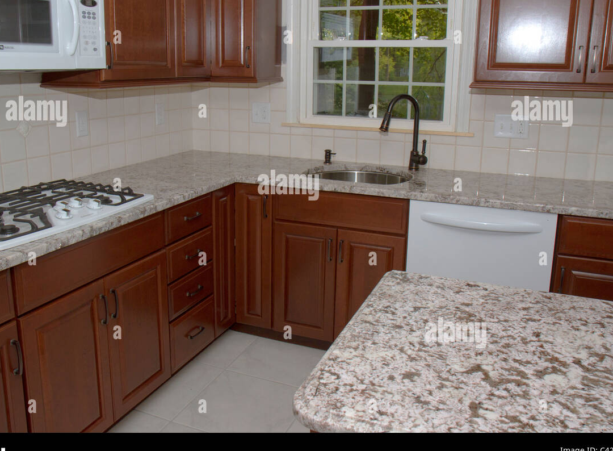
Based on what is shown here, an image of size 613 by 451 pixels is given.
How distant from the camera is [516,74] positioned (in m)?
2.47

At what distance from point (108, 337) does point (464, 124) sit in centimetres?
205

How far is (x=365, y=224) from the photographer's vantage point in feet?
8.59

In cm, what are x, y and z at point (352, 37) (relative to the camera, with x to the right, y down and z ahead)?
(26, -106, 314)

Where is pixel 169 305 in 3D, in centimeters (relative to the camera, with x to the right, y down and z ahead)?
(-59, 35, 240)

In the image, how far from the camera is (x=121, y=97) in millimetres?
2833

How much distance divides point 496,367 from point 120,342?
5.03 feet

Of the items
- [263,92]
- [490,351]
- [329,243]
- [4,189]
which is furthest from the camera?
[263,92]

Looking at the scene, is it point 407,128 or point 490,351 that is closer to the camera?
point 490,351

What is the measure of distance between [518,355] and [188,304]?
179 cm

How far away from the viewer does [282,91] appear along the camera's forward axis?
3.26 meters

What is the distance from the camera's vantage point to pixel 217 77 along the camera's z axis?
2.97 m

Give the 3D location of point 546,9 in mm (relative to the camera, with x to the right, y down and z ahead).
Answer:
(1017, -918, 2370)

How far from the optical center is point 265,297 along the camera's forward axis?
2928 millimetres

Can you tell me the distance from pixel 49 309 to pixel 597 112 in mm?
2550

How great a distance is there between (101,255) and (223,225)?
3.00 ft

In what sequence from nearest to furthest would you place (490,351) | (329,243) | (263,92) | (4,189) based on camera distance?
(490,351)
(4,189)
(329,243)
(263,92)

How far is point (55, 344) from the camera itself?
1788mm

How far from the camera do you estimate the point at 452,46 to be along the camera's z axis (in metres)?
2.93

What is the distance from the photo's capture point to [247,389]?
2.55 m

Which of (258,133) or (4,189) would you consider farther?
(258,133)

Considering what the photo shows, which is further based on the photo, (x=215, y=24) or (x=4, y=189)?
(x=215, y=24)

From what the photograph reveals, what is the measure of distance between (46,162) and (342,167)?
151cm
